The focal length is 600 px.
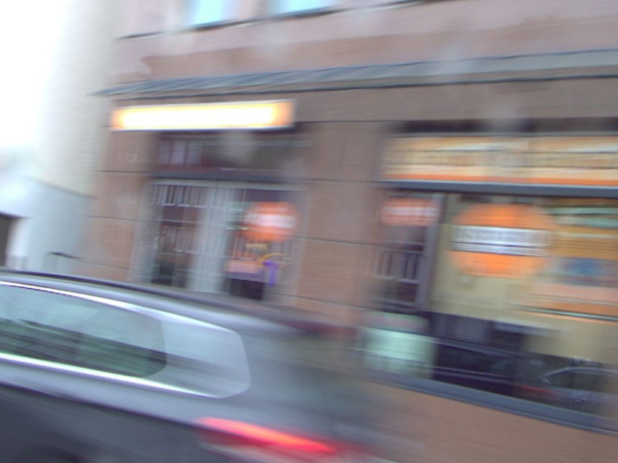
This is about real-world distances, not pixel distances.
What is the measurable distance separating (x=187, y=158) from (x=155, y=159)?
4.95 feet

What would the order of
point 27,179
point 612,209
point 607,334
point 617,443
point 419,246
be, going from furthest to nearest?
1. point 419,246
2. point 27,179
3. point 607,334
4. point 612,209
5. point 617,443

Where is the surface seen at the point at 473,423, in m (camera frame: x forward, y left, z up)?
(5.75, -1.60, -1.80)

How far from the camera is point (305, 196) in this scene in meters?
7.02

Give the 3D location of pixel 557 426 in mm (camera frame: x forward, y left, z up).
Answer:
(5383, -2265, -1715)

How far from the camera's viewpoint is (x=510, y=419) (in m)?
5.60

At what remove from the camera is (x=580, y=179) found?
5761mm

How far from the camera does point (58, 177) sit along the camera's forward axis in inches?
464

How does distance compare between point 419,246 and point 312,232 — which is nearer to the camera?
point 312,232

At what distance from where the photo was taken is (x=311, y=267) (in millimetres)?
6806

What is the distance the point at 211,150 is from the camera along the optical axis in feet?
31.0

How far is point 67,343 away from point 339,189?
14.2ft

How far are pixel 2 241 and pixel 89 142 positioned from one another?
3.67 meters

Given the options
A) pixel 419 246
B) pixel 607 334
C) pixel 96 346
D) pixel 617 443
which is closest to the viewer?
pixel 96 346

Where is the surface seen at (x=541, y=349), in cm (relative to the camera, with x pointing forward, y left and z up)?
(579, -224, -111)

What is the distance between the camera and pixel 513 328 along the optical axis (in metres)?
5.86

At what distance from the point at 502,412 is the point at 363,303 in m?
1.79

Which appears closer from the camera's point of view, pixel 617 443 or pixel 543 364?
pixel 617 443

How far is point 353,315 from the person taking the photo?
21.2 feet

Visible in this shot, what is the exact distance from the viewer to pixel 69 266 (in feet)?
39.7

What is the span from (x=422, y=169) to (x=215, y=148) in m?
3.97

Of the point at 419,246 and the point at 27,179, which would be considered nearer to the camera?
the point at 27,179

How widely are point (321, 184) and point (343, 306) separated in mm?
1389
